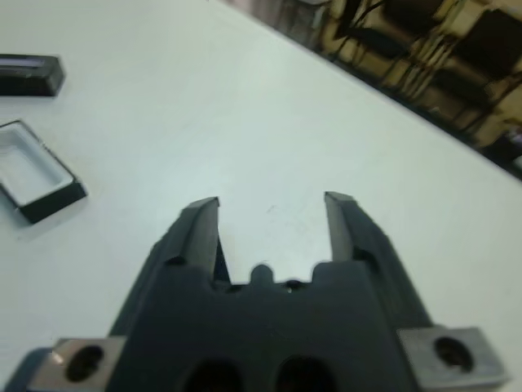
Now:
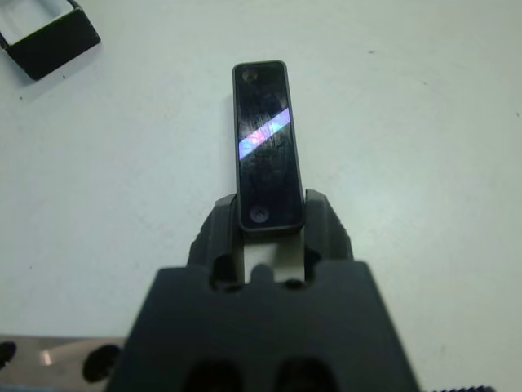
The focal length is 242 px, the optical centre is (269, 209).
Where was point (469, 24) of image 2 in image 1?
[321, 192]
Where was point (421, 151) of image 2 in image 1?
[294, 273]
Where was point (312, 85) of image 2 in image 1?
[235, 232]
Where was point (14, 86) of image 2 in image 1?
[13, 229]
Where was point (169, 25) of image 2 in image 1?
[141, 187]
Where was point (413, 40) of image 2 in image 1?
[290, 203]
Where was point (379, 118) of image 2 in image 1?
[272, 253]
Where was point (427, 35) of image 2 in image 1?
[298, 200]
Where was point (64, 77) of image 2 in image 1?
[58, 223]
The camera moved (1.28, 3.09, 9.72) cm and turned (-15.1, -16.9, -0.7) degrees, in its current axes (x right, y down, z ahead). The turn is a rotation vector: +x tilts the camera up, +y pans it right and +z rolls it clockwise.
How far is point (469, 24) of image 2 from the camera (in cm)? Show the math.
Match in image 1: (321, 192)
Lens distortion: too large to triangulate
Depth ≈ 15.9 cm
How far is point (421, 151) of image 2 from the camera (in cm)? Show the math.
Match in image 1: (294, 273)
Lens distortion: small
Corrected for the turn = (294, 273) rotated by (15.1, 16.9, 0.7) degrees = (368, 210)
Disparity in y = 210 - 151 = 59 px
Pixels from centre = 210 - 209 = 1 px
Depth = (focal length × move down - pixels from centre × move ahead) / disparity = (242 × 3.09 - 1 × 9.72) / 59 = (747.78 - 9.72) / 59 = 738.06 / 59 = 12.5 cm
